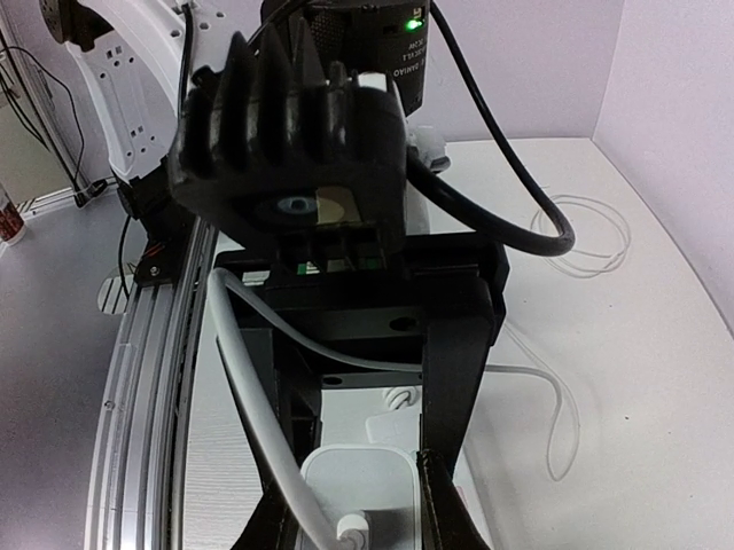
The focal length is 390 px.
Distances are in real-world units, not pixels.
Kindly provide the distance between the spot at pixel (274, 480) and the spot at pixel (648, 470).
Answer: 0.413 m.
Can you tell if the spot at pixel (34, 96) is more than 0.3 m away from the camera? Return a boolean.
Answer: True
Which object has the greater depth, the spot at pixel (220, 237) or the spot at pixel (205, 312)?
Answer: The spot at pixel (220, 237).
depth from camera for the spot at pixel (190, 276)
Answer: 0.511 m.
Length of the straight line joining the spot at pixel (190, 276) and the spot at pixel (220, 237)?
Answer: 0.084 m.
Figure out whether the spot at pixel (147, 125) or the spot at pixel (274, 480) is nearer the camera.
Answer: The spot at pixel (274, 480).
